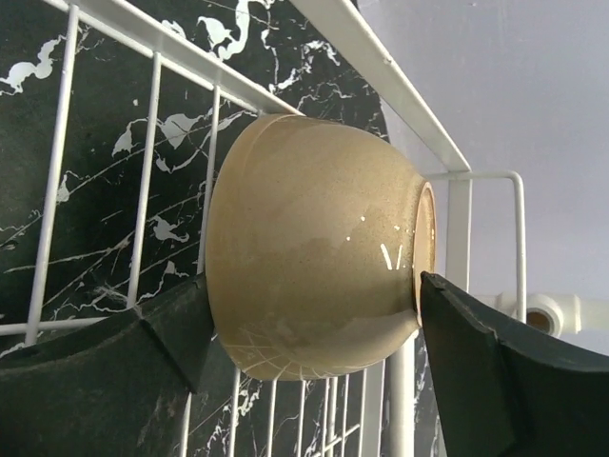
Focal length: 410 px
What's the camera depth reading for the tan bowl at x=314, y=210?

around 12.5cm

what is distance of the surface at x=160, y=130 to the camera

around 19.3cm

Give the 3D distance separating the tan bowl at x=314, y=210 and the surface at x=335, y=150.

around 2.4cm

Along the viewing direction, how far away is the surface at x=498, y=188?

around 45.0cm

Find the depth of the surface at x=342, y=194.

around 12.7cm

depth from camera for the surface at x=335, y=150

around 13.5cm

